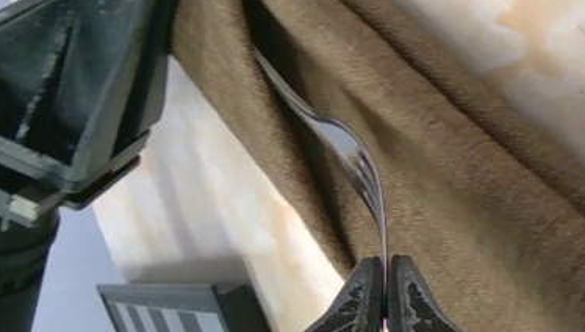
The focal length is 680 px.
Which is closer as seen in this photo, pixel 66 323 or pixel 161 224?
pixel 161 224

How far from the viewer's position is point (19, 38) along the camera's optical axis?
0.251 m

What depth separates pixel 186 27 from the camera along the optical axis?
0.250 meters

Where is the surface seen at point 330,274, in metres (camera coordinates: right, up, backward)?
(0.016, -0.043, -0.267)

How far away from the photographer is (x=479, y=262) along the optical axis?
6.19 inches

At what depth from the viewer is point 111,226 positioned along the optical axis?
57.8cm

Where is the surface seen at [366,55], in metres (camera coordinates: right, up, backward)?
(0.019, 0.027, -0.168)

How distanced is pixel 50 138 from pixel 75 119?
0.037 feet

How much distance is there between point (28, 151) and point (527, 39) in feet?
0.585

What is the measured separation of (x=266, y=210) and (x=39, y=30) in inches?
4.36

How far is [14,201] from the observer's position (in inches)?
9.85

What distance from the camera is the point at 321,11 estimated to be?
178 millimetres

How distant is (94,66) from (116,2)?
0.079 ft

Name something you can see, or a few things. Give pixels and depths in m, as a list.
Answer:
- thin metal utensil (344,146): 0.194 m
- case (524,201): 0.141 m

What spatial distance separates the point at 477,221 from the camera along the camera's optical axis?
15.3cm

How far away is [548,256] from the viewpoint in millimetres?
139

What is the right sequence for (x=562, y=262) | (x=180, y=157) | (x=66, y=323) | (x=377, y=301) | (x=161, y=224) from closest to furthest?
(x=377, y=301)
(x=562, y=262)
(x=180, y=157)
(x=161, y=224)
(x=66, y=323)

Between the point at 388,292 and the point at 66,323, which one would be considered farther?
the point at 66,323
